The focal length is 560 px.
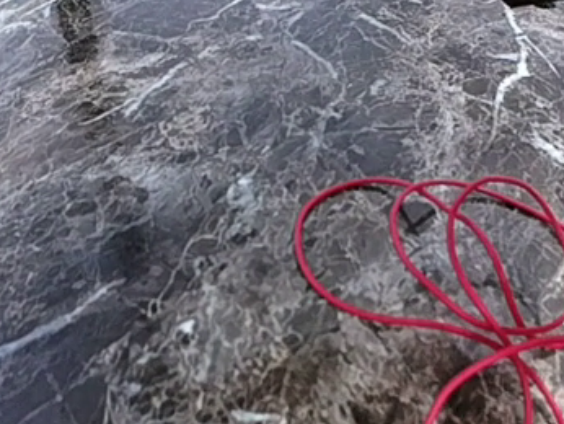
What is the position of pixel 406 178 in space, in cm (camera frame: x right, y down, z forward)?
(4.3, -1.2, 18.9)

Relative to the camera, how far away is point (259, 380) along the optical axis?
13.2 cm

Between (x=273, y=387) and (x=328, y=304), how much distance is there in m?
0.030

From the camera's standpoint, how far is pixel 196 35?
0.898 ft

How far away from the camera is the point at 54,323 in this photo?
0.143 metres

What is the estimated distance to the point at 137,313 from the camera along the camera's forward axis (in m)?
0.146

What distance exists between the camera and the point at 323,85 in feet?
0.768

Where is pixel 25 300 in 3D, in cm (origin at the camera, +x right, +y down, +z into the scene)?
(-7.5, 2.4, 14.9)

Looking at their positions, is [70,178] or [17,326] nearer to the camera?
[17,326]

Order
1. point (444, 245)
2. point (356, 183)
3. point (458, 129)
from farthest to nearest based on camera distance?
point (458, 129)
point (356, 183)
point (444, 245)

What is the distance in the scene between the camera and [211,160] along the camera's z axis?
19.5 cm

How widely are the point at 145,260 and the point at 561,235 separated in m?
0.131

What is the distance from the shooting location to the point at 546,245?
0.546 ft

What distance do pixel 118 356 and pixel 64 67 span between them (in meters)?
0.171

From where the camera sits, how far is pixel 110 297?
15.0 cm

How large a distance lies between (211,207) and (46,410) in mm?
81

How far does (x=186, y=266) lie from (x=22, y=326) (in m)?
0.051

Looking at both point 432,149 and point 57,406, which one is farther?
point 432,149

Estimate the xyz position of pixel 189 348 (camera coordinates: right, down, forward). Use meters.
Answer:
(-0.024, 0.034, 0.138)

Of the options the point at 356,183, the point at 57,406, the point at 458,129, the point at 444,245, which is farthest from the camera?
the point at 458,129

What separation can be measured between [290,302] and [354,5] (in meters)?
0.213

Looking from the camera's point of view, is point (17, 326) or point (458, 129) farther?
point (458, 129)

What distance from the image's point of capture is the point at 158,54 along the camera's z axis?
25.8 centimetres
